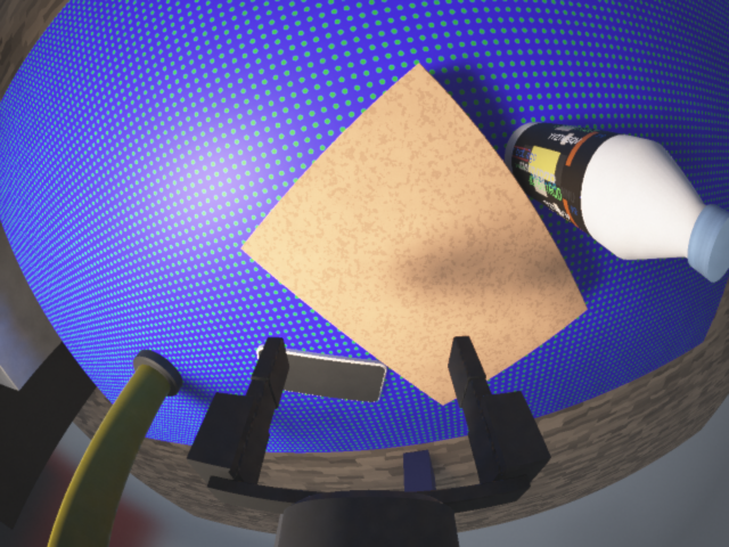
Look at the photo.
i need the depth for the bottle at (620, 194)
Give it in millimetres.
99 millimetres, roughly.
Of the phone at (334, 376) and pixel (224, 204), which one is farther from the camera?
The phone at (334, 376) lies farther out.
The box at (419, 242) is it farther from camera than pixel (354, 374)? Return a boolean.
False
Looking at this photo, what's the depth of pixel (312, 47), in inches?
Roughly 7.4 inches.
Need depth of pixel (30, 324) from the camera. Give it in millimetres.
427 millimetres from the camera.
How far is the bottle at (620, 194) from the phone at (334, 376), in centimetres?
That's roughly 33.1 centimetres.
